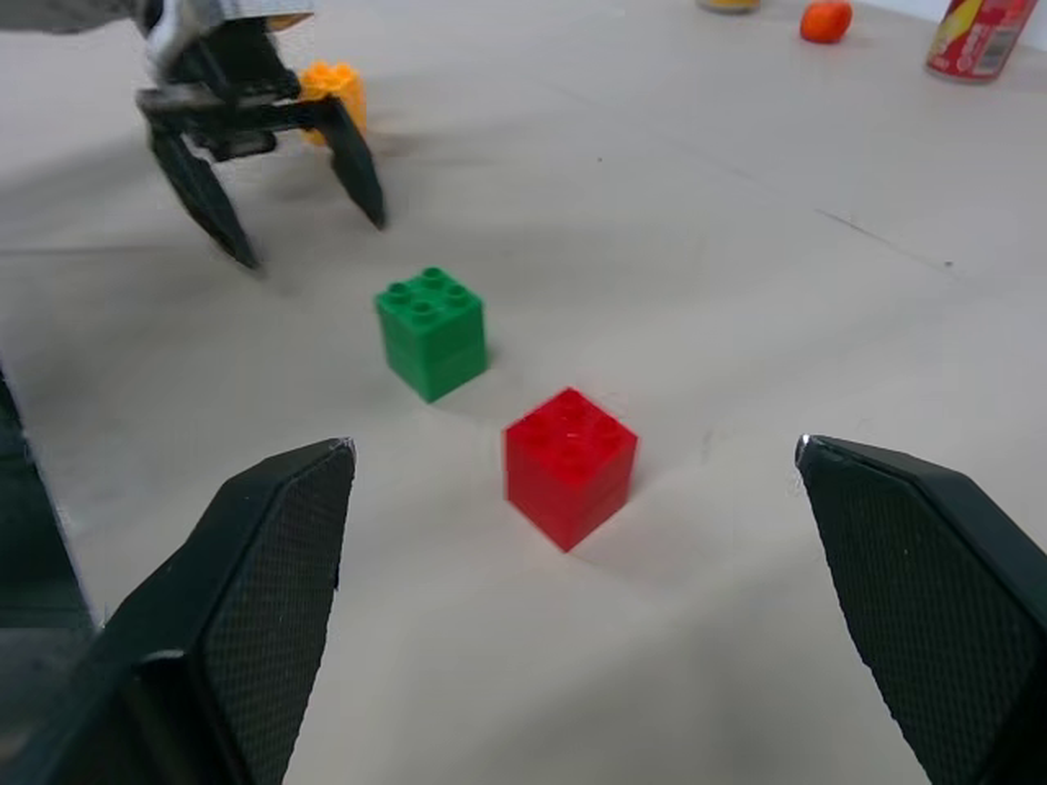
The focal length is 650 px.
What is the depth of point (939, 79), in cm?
49.3
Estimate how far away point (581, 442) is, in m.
0.194
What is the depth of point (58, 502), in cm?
22.4
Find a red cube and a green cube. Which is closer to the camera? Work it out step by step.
Red cube: pixel (568, 450), depth: about 19.1 cm
Green cube: pixel (431, 318), depth: about 23.4 cm
Depths: 19.1 < 23.4
Closer: red cube
